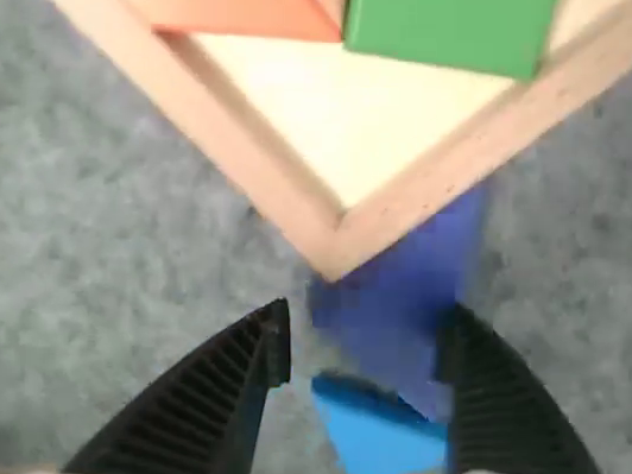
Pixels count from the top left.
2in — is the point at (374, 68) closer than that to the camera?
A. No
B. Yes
A. No

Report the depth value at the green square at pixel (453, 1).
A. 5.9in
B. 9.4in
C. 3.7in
C. 3.7in

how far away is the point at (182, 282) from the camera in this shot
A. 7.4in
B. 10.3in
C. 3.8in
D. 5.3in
D. 5.3in

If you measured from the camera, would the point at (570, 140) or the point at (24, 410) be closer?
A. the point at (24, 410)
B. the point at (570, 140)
B. the point at (570, 140)

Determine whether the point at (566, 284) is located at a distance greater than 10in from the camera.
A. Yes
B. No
B. No

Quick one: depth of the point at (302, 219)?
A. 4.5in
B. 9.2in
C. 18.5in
A. 4.5in

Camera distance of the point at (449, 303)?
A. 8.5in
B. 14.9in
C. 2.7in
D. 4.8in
D. 4.8in

